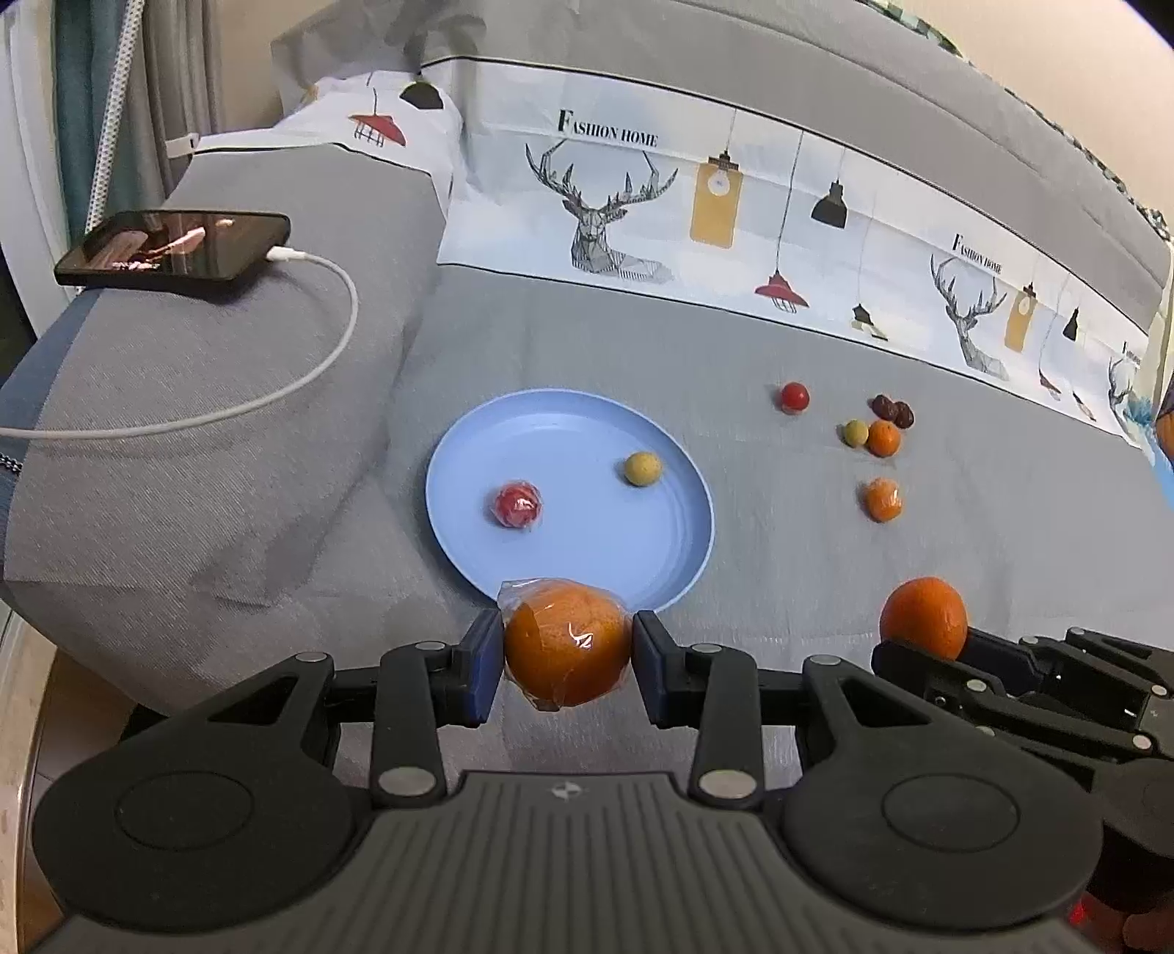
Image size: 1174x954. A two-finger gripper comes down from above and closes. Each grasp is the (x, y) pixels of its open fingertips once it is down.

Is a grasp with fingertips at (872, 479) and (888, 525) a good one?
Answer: Yes

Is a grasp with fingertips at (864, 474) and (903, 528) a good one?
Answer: Yes

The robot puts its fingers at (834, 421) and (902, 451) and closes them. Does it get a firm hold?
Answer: Yes

